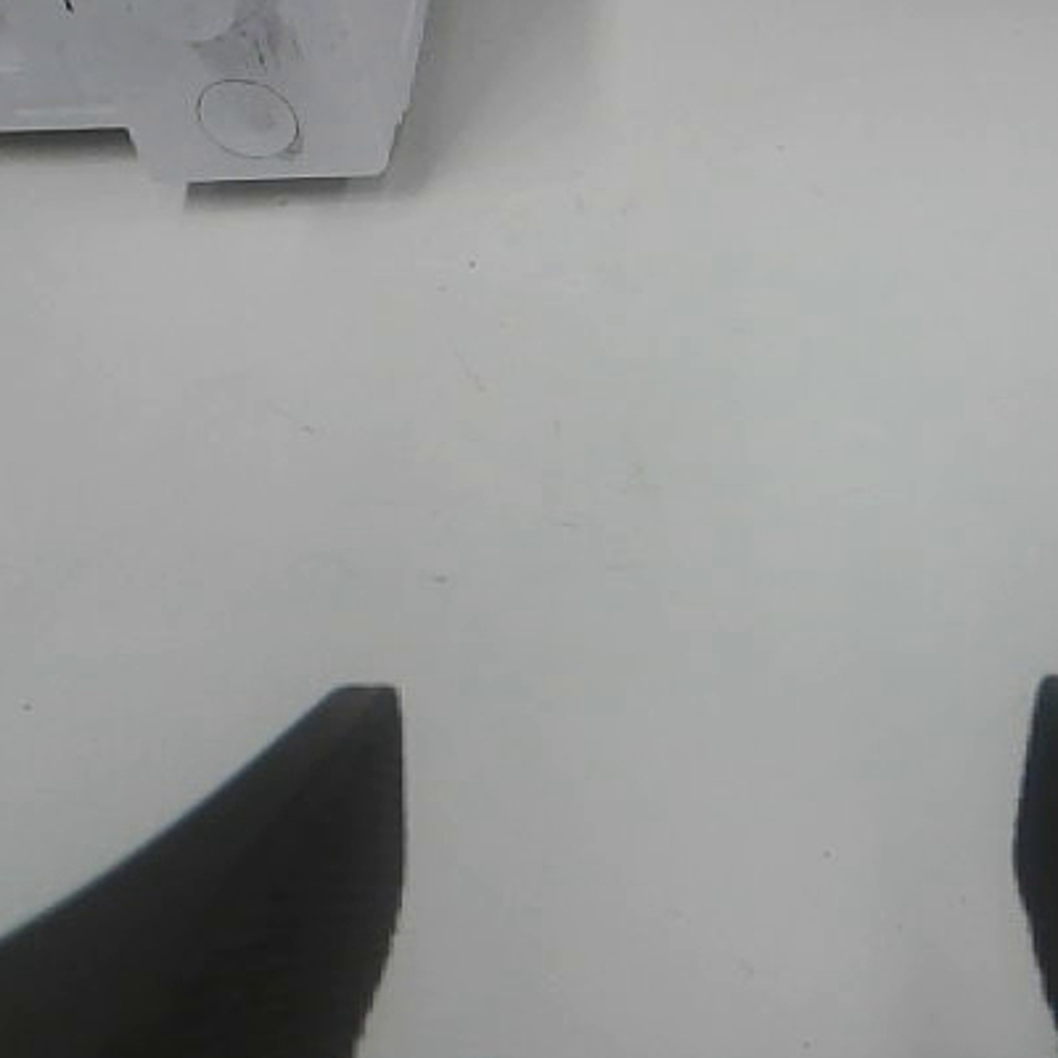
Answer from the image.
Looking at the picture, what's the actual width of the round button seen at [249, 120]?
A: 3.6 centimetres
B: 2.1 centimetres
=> A
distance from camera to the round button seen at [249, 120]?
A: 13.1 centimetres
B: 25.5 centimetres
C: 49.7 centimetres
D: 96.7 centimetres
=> C
